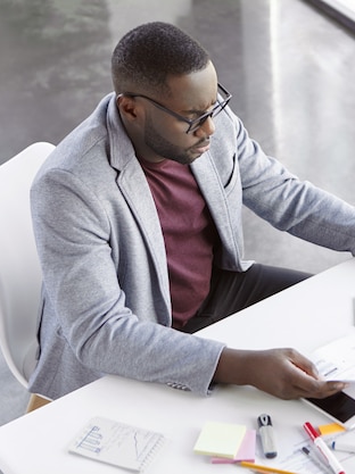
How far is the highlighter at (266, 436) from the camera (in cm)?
187.3
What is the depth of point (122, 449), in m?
1.878
